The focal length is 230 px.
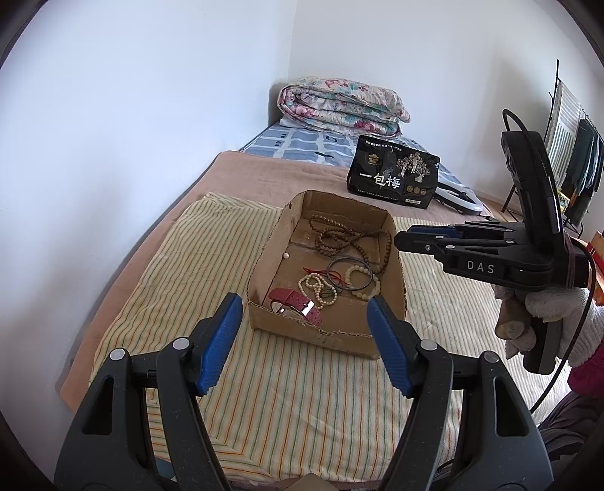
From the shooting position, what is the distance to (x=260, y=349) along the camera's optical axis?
9.56 inches

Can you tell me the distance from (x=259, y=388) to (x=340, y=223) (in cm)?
32.0

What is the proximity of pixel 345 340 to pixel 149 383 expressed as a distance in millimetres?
192

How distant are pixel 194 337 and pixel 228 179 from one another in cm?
53.1

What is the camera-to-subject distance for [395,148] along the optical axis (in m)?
0.524

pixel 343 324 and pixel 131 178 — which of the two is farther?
pixel 131 178

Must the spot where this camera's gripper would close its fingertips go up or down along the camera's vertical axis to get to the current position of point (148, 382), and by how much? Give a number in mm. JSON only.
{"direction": "down", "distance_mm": 20}

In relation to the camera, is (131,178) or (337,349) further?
(131,178)

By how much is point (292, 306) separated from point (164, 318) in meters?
0.172

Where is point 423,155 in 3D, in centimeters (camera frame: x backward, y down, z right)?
(-51.9, -21.7, 31.4)

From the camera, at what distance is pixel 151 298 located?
10.51 inches

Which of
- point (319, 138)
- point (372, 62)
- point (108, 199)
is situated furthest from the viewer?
point (372, 62)

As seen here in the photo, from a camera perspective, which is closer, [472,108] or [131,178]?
[131,178]

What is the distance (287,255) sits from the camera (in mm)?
358

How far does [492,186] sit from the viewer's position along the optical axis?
169.0 centimetres

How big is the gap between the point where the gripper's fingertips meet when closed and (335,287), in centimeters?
20.3

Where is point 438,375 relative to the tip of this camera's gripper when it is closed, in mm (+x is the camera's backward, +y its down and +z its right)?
(72, 11, 46)

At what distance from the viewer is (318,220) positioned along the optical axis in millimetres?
442

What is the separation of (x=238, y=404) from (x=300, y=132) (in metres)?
1.180

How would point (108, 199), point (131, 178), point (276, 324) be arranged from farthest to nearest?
point (131, 178) > point (108, 199) > point (276, 324)

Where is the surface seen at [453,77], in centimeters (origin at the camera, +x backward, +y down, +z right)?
(-121.0, -126.7, 118.9)

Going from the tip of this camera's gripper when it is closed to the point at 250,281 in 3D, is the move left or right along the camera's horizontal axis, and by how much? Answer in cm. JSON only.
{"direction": "left", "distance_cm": 5.6}

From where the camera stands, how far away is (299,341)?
0.259 meters

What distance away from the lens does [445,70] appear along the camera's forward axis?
119.0 centimetres

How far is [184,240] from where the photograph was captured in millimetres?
358

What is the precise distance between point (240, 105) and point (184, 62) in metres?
0.414

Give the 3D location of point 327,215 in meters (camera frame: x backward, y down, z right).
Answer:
(-0.435, -0.044, 0.046)
